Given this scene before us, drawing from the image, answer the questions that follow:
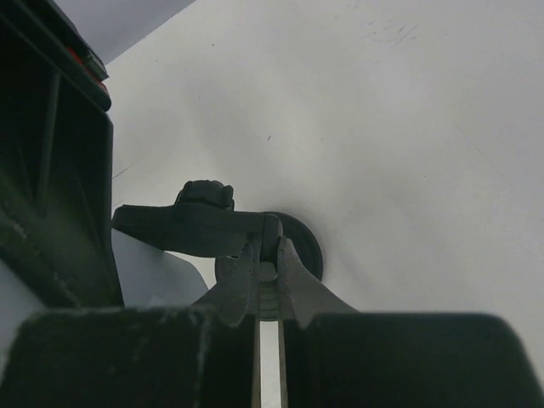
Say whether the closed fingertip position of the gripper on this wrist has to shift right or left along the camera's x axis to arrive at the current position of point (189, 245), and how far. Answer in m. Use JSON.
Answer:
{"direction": "left", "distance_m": 0.040}

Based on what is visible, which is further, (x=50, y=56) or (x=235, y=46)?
(x=235, y=46)

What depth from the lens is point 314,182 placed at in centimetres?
37.0

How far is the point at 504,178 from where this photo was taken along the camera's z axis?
0.314 metres

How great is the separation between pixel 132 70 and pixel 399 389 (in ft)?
1.926

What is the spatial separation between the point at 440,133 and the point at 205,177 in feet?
0.894

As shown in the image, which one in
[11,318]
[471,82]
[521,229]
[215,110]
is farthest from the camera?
[215,110]

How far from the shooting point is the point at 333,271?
33.6 cm

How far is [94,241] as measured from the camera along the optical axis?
0.094 meters

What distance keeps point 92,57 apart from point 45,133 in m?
0.041

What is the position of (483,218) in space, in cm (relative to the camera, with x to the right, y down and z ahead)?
(19.8, 1.0, 30.9)

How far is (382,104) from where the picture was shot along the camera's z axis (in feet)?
1.222

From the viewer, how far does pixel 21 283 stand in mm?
75

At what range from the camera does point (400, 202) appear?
1.101 ft

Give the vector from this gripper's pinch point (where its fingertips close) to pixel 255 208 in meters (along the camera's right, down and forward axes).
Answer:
(-0.019, -0.017, 0.233)

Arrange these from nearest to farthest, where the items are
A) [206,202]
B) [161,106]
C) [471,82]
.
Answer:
1. [206,202]
2. [471,82]
3. [161,106]

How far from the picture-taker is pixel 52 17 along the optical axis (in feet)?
0.355

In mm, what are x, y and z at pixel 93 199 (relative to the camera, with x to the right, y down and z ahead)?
(-56, -3, 102)

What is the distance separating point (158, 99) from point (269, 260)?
1.384ft

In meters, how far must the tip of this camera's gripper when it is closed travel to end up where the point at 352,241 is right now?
0.208

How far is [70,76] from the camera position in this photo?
0.109m

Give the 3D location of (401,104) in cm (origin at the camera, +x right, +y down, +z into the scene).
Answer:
(14.2, -11.5, 36.5)

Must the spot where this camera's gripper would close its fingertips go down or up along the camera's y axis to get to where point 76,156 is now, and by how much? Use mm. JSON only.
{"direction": "up", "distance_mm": 34}

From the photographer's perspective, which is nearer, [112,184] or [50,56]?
[50,56]

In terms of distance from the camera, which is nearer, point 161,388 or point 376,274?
point 161,388

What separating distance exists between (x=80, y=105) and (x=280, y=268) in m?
0.088
